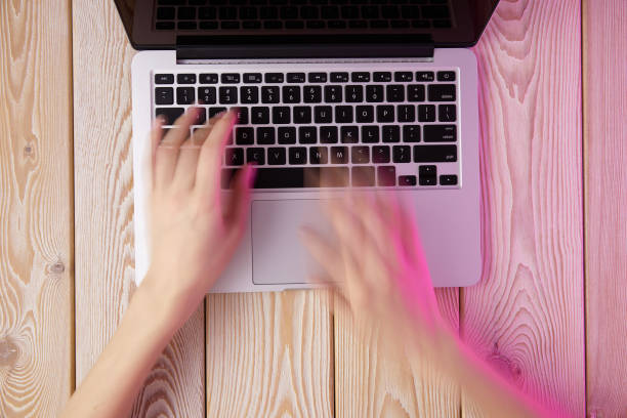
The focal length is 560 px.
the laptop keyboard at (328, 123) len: 274 millimeters
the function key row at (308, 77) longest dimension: 272 millimeters
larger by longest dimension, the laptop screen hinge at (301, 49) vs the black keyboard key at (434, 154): the laptop screen hinge
